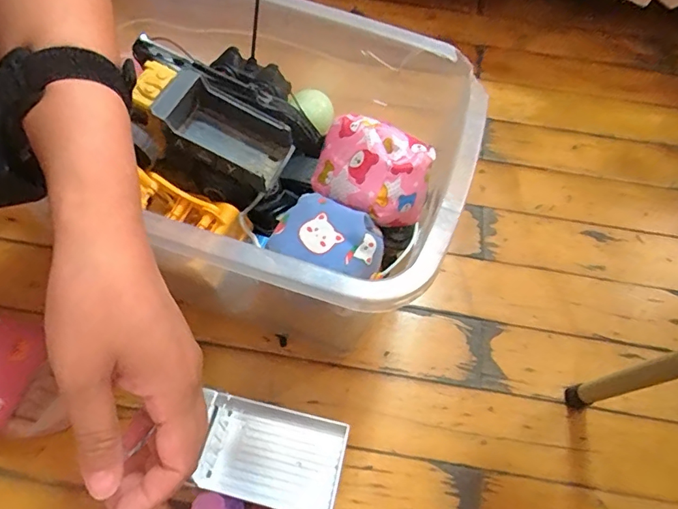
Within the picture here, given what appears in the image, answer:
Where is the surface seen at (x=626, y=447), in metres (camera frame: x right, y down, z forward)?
(0.285, 0.192, 0.495)

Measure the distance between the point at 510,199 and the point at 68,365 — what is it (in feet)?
1.752

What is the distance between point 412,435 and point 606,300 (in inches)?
10.89

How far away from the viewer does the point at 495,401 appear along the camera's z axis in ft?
1.644

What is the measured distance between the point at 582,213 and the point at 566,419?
0.841 feet

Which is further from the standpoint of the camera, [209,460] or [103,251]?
[209,460]

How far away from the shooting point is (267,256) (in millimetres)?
309

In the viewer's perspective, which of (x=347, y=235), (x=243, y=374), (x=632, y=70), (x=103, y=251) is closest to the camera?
(x=103, y=251)

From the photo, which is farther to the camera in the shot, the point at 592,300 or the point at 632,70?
the point at 632,70

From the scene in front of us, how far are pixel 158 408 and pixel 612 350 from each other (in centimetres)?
49.3

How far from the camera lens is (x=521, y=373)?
51.6 cm

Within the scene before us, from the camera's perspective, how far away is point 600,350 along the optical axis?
21.17 inches

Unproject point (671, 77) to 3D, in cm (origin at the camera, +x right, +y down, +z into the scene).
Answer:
(52.5, -28.0, 76.7)

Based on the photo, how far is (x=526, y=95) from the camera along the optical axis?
2.287 feet

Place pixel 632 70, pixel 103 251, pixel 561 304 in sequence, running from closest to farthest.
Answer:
pixel 103 251
pixel 561 304
pixel 632 70

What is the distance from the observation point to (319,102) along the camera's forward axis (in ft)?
1.576

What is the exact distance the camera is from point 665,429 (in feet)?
1.660

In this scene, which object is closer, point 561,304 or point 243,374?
point 243,374

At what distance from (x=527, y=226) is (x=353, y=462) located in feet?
1.138

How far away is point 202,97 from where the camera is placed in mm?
422

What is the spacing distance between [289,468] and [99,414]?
23.3 centimetres

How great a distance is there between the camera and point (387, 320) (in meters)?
0.524

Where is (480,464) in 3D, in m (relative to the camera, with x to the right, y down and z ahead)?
(0.135, 0.201, 0.476)
